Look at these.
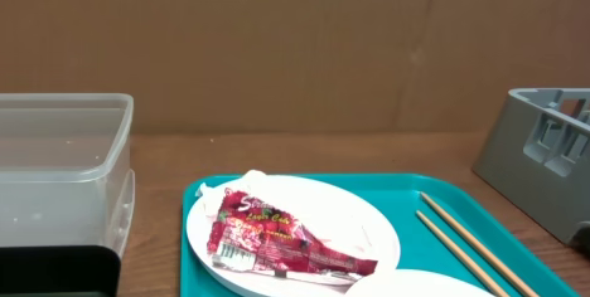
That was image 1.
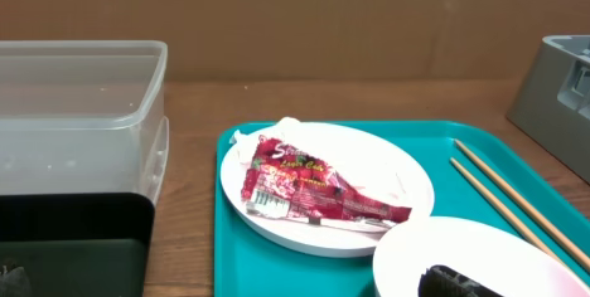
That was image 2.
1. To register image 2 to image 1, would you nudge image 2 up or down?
down
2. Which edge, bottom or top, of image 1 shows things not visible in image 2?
top
